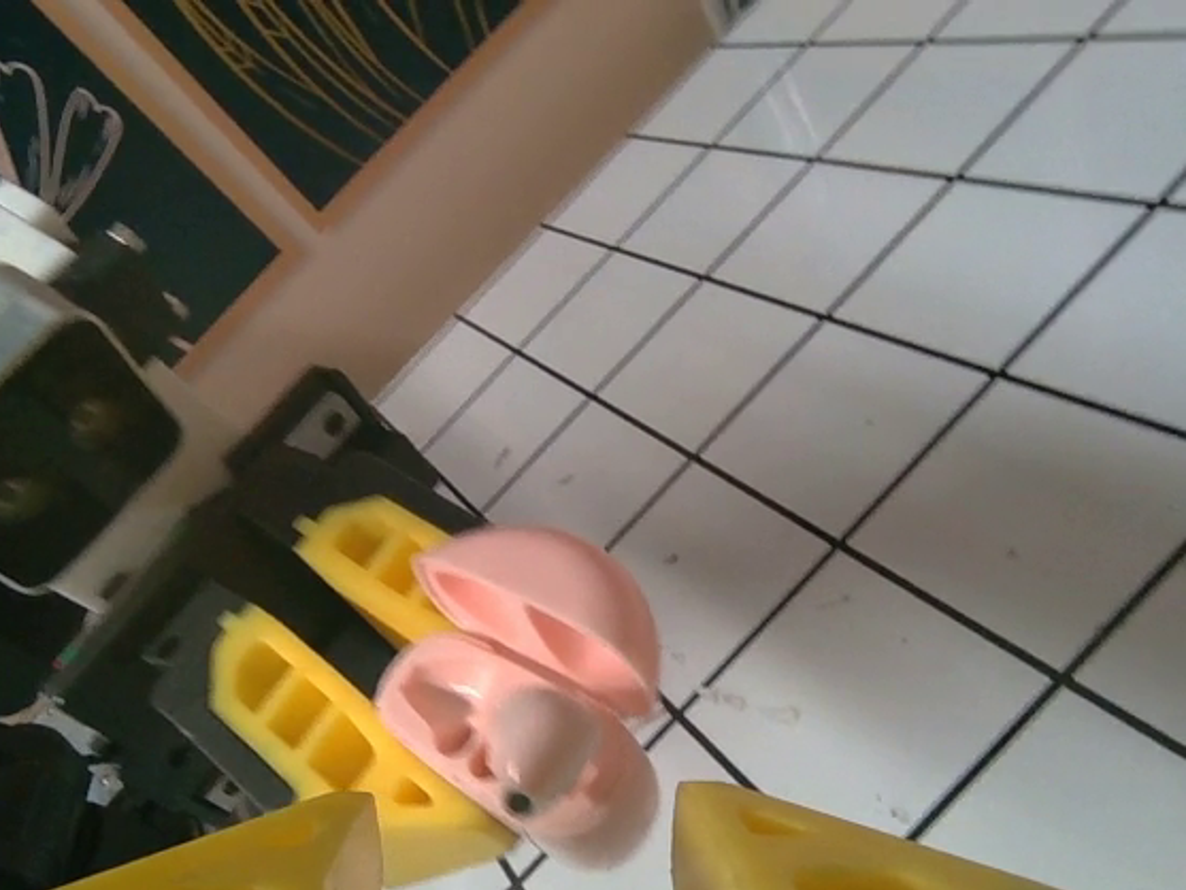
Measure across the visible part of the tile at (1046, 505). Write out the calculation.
Actual span ≈ 9.5 cm
Endpoints: (956, 605), (1123, 421)
Span in pixels = √((1123 - 956)² + (605 - 421)²) = 248 px
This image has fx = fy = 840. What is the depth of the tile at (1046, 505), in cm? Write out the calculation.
Depth = focal length × actual span / span in pixels = 840 × 9.5 / 248 = 32.2 cm
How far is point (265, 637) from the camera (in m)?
0.156
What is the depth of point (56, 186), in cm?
58.5
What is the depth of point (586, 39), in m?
0.705
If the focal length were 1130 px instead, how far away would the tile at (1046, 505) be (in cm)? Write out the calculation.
Depth = focal length × actual span / span in pixels = 1130 × 9.5 / 248 = 43.3 cm
